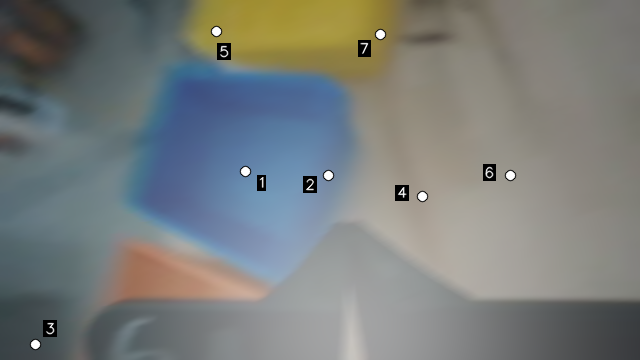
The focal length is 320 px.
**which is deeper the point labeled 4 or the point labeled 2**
The point labeled 4

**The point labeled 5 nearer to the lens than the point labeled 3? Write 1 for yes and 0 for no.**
1

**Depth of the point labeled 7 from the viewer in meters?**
Approx. 0.246 m

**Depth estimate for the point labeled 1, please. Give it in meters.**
Approx. 0.261 m

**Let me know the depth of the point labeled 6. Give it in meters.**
Approx. 0.313 m

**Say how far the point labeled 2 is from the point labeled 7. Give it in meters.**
Approx. 0.122 m

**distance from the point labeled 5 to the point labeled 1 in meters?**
Approx. 0.127 m

